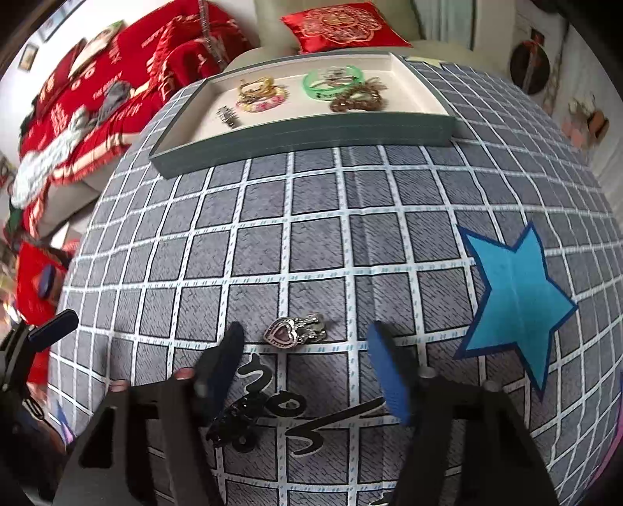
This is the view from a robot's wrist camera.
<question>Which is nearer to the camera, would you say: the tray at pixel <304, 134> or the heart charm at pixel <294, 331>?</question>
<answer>heart charm</answer>
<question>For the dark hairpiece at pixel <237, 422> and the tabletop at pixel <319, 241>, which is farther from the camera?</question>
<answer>tabletop</answer>
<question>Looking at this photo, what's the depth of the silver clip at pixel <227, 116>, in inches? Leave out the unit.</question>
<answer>9.2</answer>
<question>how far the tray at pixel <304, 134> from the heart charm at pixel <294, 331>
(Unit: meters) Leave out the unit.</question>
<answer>0.150</answer>
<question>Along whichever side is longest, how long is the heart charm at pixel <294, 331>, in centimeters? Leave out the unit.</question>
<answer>3.5</answer>
